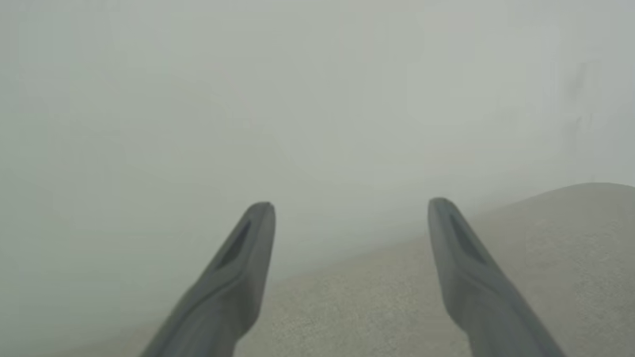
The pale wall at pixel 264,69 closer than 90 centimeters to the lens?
Yes
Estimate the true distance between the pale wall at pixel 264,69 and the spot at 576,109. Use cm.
Around 59.1 centimeters
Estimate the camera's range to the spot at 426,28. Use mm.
Around 504 millimeters
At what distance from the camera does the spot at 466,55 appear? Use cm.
Around 54.3 centimeters
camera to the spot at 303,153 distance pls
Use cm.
Around 49.3 centimeters
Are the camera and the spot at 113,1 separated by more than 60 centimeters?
No
